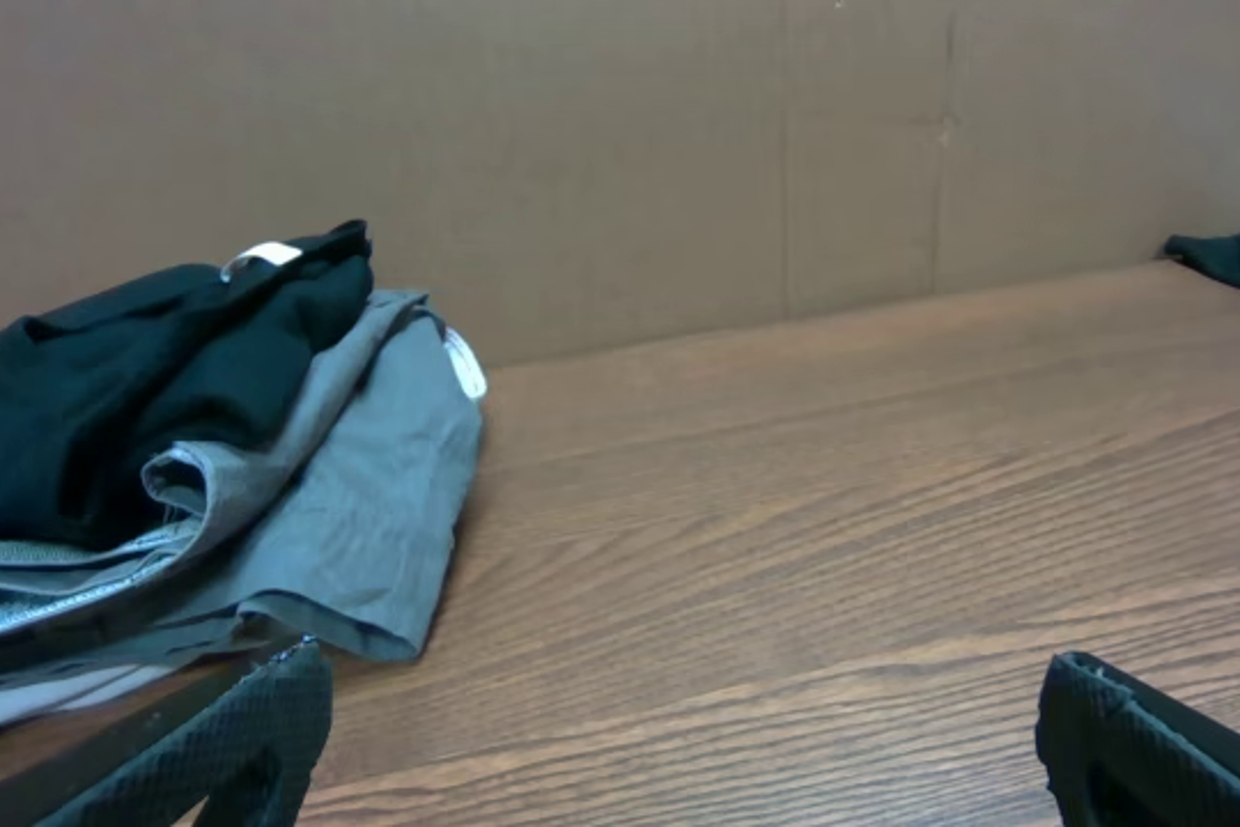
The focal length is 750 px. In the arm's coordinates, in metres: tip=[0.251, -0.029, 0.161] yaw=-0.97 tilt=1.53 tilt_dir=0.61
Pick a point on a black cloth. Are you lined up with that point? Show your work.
Black cloth: pixel (164, 364)
Spot straight below the gripper: below the picture
Offset right in the picture ≈ -0.212 m
Offset up in the picture ≈ 0.200 m
Picture right, in the arm's axes = (cos(yaw), sin(yaw)) = (cos(-0.97), sin(-0.97)) = (0.565, -0.825)
Picture up, in the arm's axes = (-sin(yaw), cos(yaw)) = (0.825, 0.565)
Move = offset right × picture right + offset up × picture up = -0.212 × (0.565, -0.825) + 0.200 × (0.825, 0.565) = (0.045, 0.288) m
New position = tip + move = (0.251, -0.029) + (0.045, 0.288) = (0.296, 0.259) m
Distance to move = √(0.045² + 0.288²) = 0.291 m
Lined up (within 0.02 m)? 0.291 ≥ 0.02, so no
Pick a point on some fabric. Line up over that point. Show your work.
Fabric: pixel (331, 573)
Spot straight below the gripper: below the picture
Offset right in the picture ≈ -0.157 m
Offset up in the picture ≈ 0.171 m
Picture right, in the arm's axes = (cos(yaw), sin(yaw)) = (cos(-0.97), sin(-0.97)) = (0.565, -0.825)
Picture up, in the arm's axes = (-sin(yaw), cos(yaw)) = (0.825, 0.565)
Move = offset right × picture right + offset up × picture up = -0.157 × (0.565, -0.825) + 0.171 × (0.825, 0.565) = (0.052, 0.226) m
New position = tip + move = (0.251, -0.029) + (0.052, 0.226) = (0.303, 0.197) m
Distance to move = √(0.052² + 0.226²) = 0.232 m
Already lined up (within 0.02 m)? 0.232 ≥ 0.02, so no
